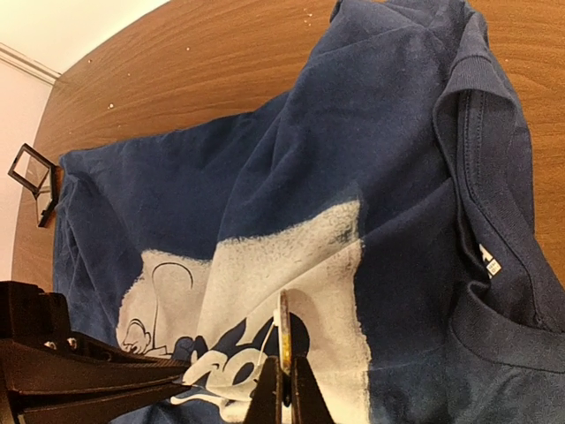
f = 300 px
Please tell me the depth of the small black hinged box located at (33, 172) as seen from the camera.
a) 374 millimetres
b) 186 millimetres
a
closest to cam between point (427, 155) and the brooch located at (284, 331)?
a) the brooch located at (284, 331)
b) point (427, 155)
a
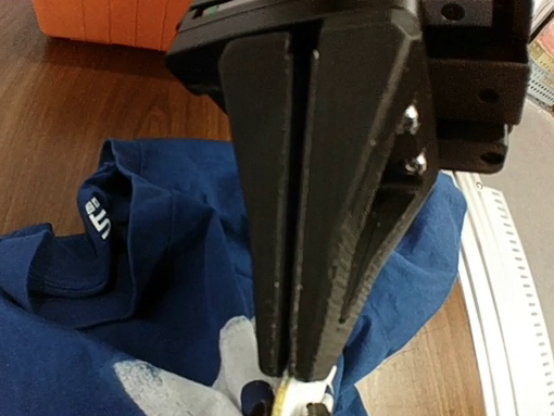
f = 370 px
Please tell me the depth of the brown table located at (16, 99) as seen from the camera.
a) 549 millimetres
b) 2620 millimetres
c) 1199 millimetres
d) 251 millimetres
d
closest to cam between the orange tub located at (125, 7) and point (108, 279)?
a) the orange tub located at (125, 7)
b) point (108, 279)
b
